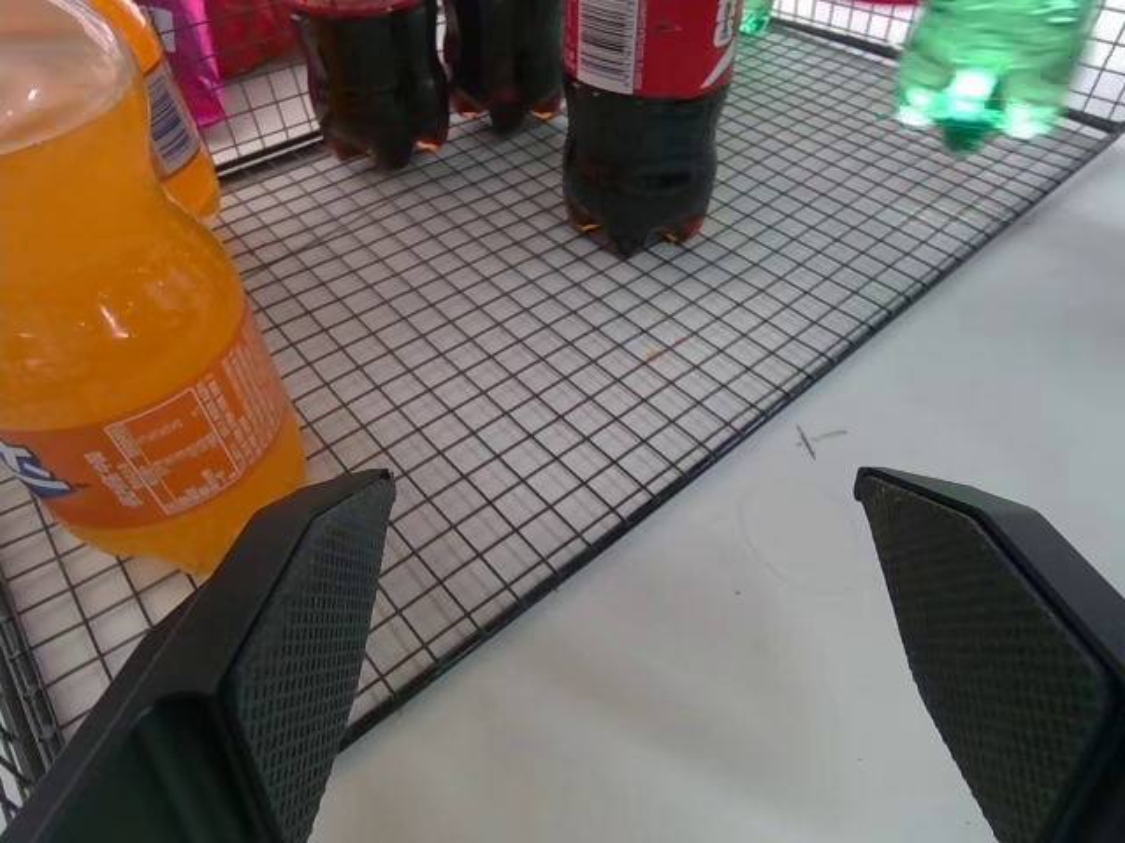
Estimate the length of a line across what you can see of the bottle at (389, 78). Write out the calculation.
Real size ≈ 5.9 cm
Opposite edges: (310, 90), (444, 70)
Size in the image = √((444 - 310)² + (90 - 70)²) = 135 px
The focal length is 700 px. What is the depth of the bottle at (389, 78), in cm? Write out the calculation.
Distance from the camera = focal length × real size / size in the image = 700 × 5.9 / 135 = 30.6 cm
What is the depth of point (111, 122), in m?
0.13
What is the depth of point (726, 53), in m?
0.23
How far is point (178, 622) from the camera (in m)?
0.07
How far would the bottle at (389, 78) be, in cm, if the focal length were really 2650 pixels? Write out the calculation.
Distance from the camera = focal length × real size / size in the image = 2650 × 5.9 / 135 = 115.8 cm
